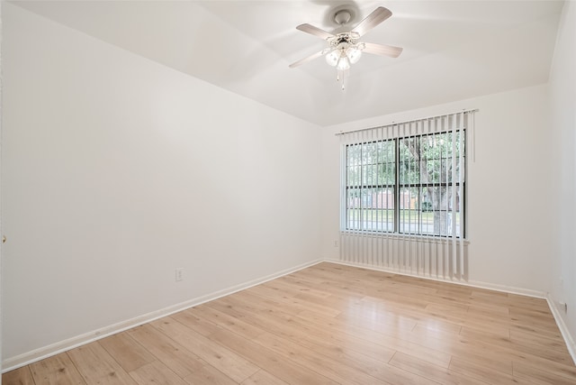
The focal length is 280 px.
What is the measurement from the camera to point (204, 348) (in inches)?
84.6

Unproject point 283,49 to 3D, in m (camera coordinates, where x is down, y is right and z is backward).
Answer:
(-1.45, -0.05, -2.81)

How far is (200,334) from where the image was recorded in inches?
93.1

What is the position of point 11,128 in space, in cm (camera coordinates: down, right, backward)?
(-45, -195, -195)

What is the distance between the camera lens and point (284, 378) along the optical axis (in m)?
1.81

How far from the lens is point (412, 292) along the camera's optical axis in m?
3.33

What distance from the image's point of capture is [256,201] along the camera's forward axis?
3.76 m

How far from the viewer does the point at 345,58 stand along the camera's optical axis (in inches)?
93.3

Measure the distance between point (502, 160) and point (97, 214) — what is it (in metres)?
4.43

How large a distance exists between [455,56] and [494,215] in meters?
1.99

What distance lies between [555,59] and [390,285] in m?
2.92

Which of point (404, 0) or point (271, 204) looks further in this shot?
point (271, 204)

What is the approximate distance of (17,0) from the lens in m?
1.96

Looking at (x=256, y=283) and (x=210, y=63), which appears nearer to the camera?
(x=210, y=63)

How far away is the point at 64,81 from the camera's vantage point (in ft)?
7.14

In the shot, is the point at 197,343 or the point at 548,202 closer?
the point at 197,343

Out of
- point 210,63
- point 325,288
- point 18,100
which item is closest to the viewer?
point 18,100

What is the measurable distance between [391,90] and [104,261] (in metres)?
3.70

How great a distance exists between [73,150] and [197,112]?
1.24 metres

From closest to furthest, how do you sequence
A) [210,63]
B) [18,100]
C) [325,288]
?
[18,100]
[210,63]
[325,288]

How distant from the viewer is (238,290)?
3418mm

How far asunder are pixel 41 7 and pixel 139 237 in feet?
6.23

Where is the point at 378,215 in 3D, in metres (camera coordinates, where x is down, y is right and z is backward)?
(0.37, 1.44, -4.40)
